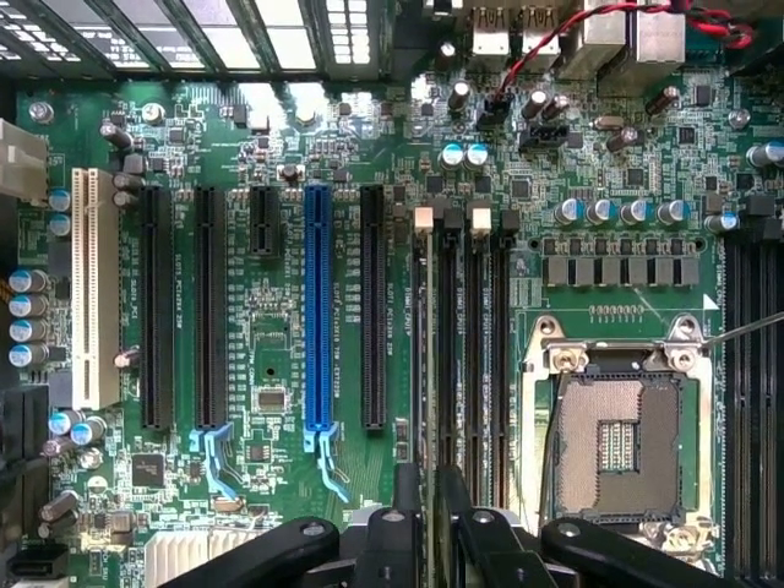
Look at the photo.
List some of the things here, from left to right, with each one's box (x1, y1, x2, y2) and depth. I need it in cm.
- green motherboard: [18, 67, 782, 588]; 18.4 cm
- white expansion slot: [71, 168, 120, 409]; 17.0 cm
- black expansion slot: [138, 187, 174, 431]; 18.0 cm
- black expansion slot: [194, 187, 227, 430]; 17.7 cm
- black expansion slot: [249, 186, 282, 258]; 17.7 cm
- blue expansion slot: [304, 185, 348, 502]; 17.6 cm
- black expansion slot: [360, 185, 387, 431]; 18.2 cm
- black expansion slot: [436, 208, 463, 466]; 17.0 cm
- black expansion slot: [463, 233, 486, 505]; 18.2 cm
- black expansion slot: [490, 211, 521, 508]; 17.0 cm
- black expansion slot: [724, 232, 784, 586]; 18.8 cm

